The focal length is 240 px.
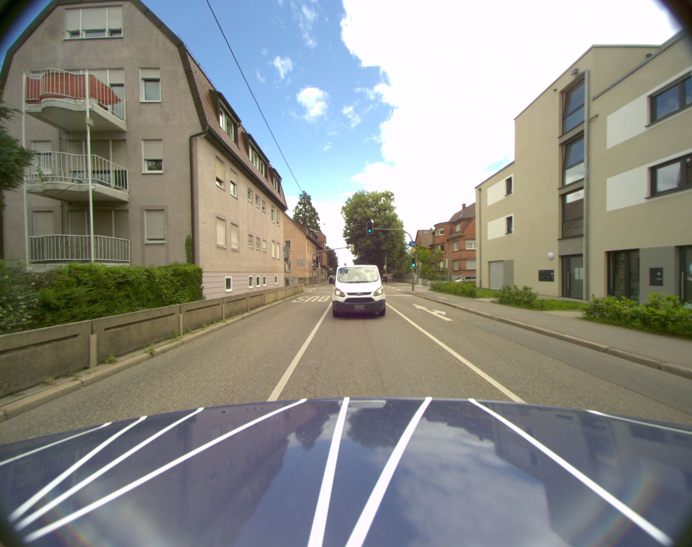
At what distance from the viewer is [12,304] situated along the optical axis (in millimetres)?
4323

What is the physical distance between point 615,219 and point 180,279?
59.5 feet

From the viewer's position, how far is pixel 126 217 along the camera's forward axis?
984 cm

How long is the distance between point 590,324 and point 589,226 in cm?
777

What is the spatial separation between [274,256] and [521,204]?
1853 centimetres

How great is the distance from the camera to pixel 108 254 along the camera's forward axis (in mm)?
9025

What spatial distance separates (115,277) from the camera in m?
6.34

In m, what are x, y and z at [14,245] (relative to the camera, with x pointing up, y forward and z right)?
(1.26, 9.87, -13.52)

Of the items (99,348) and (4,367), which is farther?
(99,348)

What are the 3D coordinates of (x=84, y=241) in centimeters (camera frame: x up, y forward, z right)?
(141, 985, -1066)

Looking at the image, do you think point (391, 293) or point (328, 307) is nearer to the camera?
point (328, 307)

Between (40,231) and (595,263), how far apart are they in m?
24.6

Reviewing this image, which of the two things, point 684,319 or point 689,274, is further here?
point 689,274

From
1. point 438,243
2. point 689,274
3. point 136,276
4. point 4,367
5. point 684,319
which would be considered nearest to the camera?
point 4,367

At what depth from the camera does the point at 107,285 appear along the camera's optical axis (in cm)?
598

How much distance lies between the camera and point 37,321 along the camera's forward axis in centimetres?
471

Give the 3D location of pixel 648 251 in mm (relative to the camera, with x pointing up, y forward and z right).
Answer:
(993, 9668, 11965)

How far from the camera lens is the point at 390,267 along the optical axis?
76216mm

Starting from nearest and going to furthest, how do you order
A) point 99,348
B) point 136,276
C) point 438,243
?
point 99,348 < point 136,276 < point 438,243

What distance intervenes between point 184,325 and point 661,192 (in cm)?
1915

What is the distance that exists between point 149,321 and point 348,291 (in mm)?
5845

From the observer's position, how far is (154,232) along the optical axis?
988cm

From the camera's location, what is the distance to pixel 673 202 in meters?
8.88
